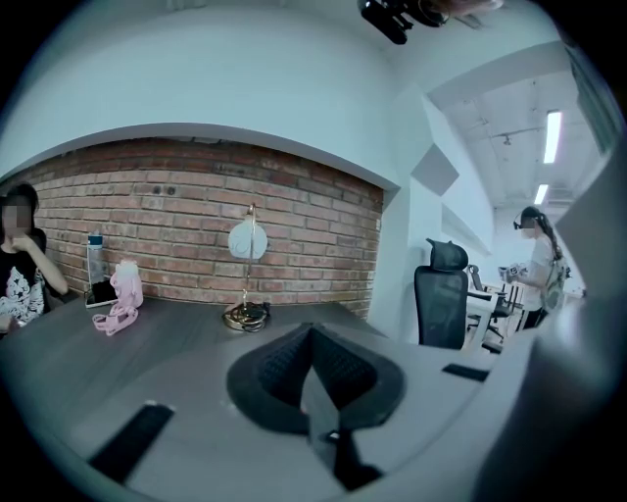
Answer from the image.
range to the point at (220, 179) (inches) = 20.0
estimated depth of the point at (361, 231) (inches) = 31.2
the point at (270, 304) depth from viewpoint (inches) = 24.5
the point at (395, 288) vs the point at (369, 156) depth delta (inches) = 3.9
closer: the point at (415, 221) or the point at (235, 190) = point at (235, 190)
